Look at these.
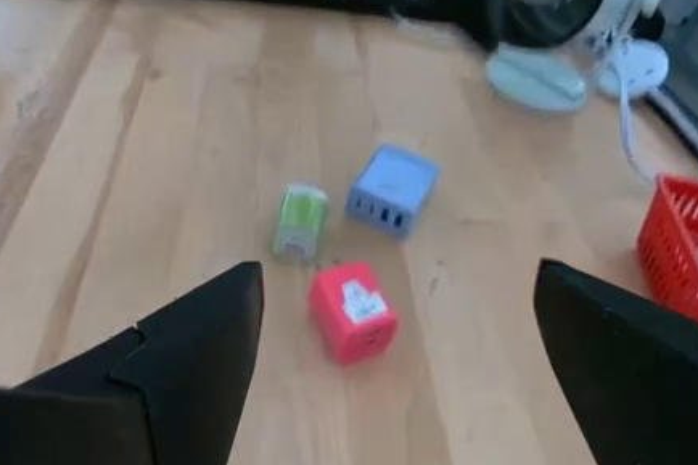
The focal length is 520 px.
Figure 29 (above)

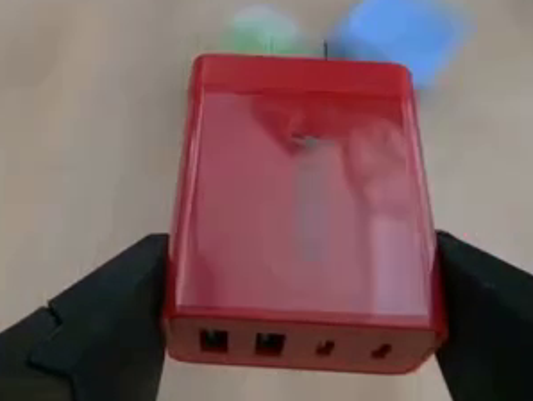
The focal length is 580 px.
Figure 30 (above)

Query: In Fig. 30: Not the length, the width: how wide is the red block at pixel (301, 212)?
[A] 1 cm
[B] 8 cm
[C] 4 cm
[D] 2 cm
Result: [C] 4 cm
